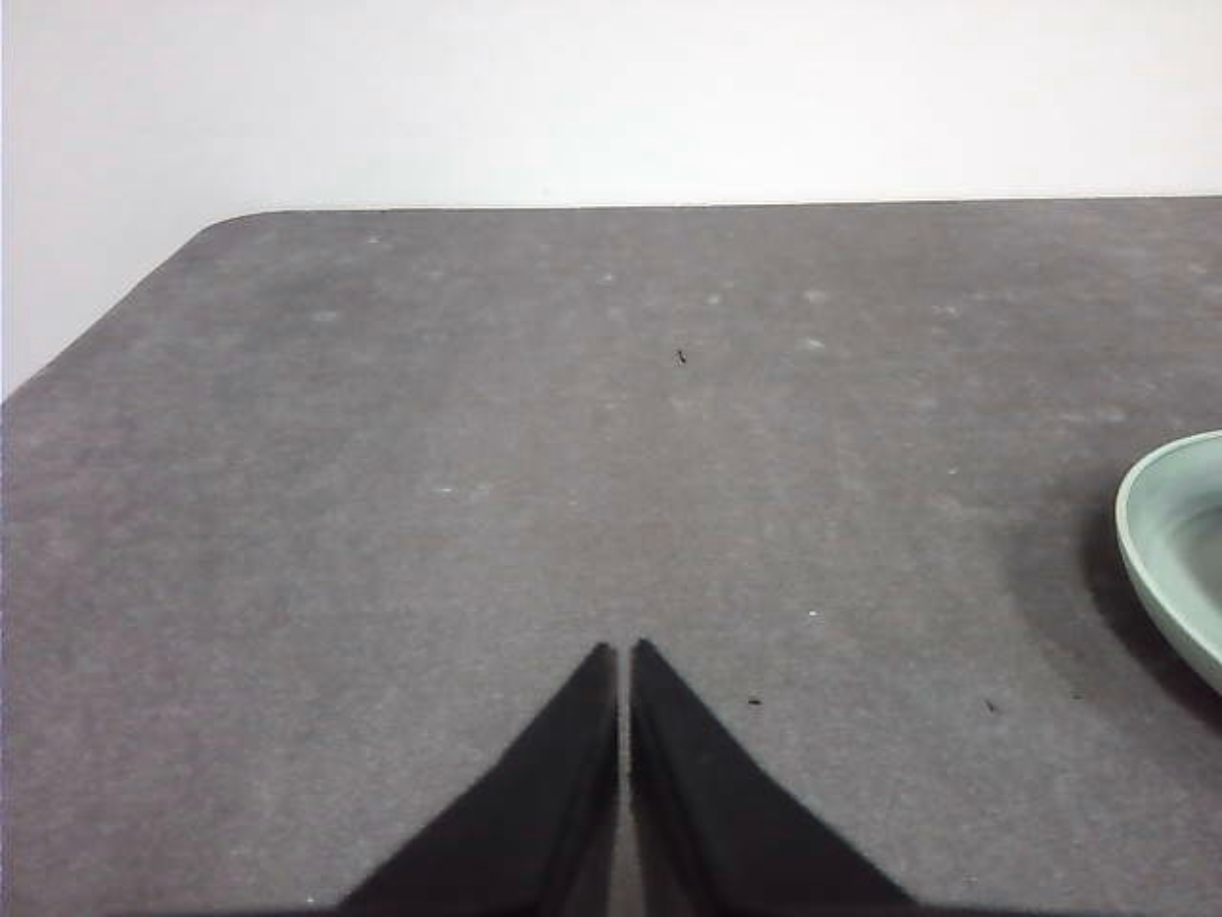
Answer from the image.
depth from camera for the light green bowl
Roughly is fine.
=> The depth is 33 centimetres.
